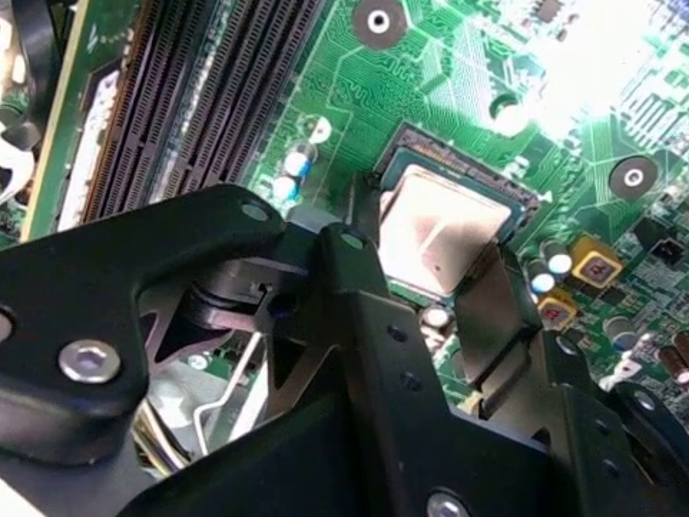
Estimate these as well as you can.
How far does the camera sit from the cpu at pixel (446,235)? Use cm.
15.0 cm.
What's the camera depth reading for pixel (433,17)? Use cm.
12.6 cm.
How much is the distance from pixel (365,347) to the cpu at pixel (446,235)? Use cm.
7.3 cm.
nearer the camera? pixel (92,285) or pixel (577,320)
Pixel (92,285).
